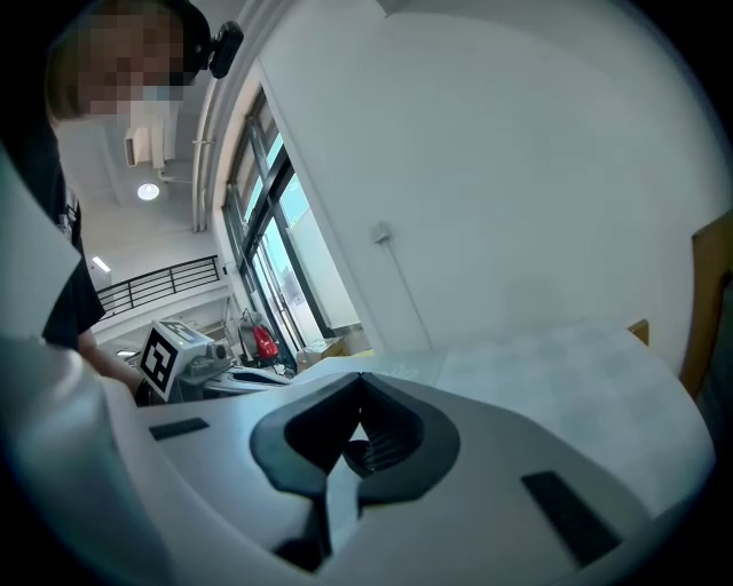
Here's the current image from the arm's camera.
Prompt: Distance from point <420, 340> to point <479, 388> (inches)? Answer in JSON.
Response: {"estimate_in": 22.1}

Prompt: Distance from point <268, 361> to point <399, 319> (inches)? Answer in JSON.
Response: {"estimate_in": 105.1}

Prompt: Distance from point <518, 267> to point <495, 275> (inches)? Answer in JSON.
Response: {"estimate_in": 3.5}

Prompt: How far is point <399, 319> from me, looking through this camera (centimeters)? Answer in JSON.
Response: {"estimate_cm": 88.2}

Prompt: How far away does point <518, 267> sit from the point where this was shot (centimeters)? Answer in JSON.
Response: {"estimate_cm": 49.0}

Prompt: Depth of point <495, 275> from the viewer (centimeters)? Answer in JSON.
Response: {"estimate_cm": 54.9}

